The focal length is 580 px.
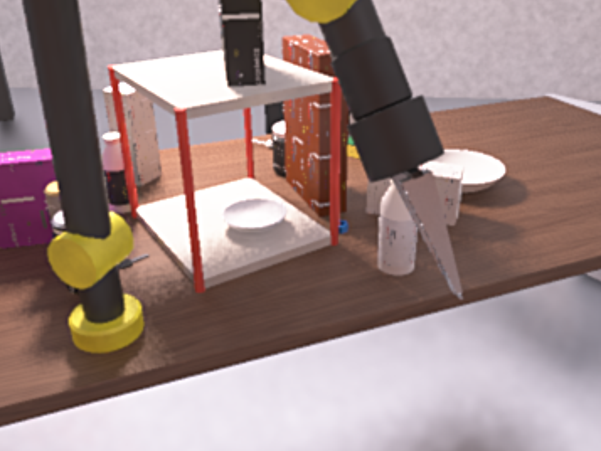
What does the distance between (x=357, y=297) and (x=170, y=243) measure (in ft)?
1.095

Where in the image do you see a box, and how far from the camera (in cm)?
[137, 132], 117.9 cm

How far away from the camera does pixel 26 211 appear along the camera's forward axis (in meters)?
0.981

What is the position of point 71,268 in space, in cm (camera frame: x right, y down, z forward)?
(-28.0, 5.2, 70.8)

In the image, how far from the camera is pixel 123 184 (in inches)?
43.05

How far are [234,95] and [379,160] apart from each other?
342 millimetres

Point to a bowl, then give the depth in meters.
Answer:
(255,214), 1.056 meters

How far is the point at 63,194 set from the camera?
2.208ft

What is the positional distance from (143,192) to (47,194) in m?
0.316

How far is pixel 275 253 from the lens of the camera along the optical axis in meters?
0.944

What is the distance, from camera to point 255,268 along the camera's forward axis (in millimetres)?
927

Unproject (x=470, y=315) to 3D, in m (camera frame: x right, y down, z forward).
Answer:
(0.559, 0.295, 1.921)

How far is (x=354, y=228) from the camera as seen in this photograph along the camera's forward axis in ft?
3.445

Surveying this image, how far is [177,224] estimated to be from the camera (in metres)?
1.036

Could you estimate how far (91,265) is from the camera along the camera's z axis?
2.270 ft
